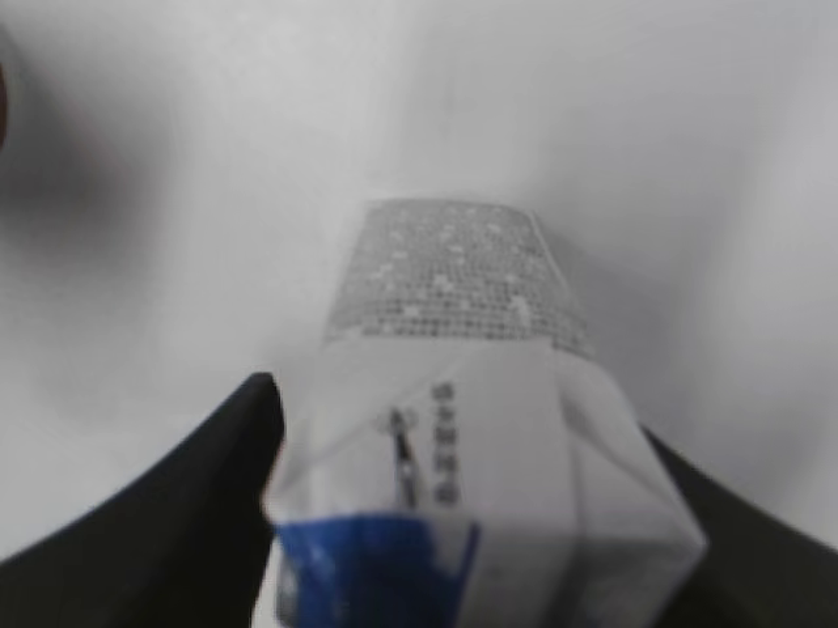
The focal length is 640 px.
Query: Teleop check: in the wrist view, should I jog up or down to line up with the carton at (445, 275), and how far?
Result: Viewed through the wrist-mounted camera, the carton at (445, 275) is displaced vertically from the gripper's boresight by 4 centimetres up.
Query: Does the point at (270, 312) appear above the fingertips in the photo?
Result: Yes.
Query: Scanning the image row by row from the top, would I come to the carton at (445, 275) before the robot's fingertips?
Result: Yes.
